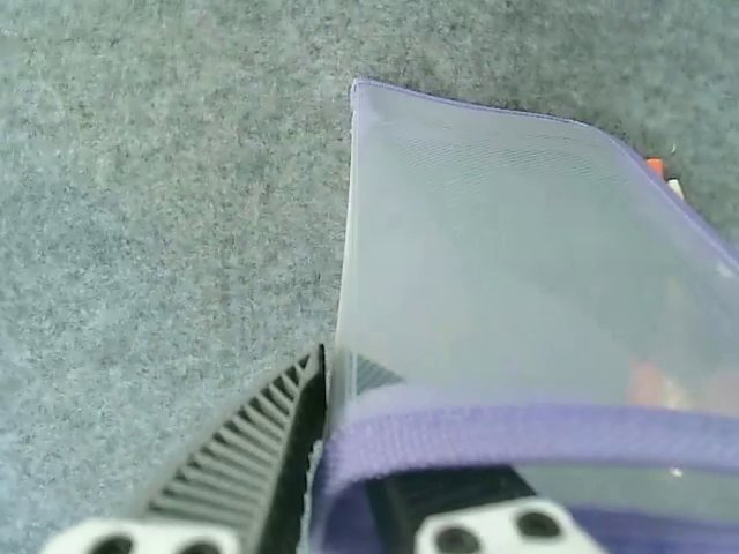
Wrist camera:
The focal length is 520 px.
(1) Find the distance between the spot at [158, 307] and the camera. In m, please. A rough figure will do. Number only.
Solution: 0.27
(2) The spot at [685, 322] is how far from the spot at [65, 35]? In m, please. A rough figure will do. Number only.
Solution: 0.32
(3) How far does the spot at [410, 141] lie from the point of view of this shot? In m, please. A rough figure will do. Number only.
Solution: 0.20
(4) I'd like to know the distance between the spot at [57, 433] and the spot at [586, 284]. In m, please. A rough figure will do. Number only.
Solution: 0.27
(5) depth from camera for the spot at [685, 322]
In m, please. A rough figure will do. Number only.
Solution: 0.19
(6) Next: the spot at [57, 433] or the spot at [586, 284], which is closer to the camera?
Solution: spot at [586, 284]
